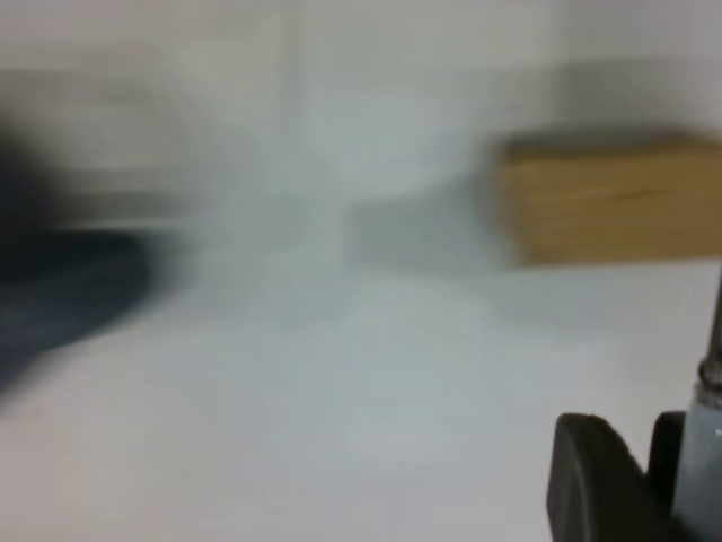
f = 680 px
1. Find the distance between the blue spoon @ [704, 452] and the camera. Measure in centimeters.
10.9 cm.
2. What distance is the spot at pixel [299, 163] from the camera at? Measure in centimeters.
21.4 cm.
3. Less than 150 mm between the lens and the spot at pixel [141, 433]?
Nope.
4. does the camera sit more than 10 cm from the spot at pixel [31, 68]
Yep.
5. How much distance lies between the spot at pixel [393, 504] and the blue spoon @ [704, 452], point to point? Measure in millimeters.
165 mm.
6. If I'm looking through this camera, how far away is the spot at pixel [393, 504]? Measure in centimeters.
25.8 cm.
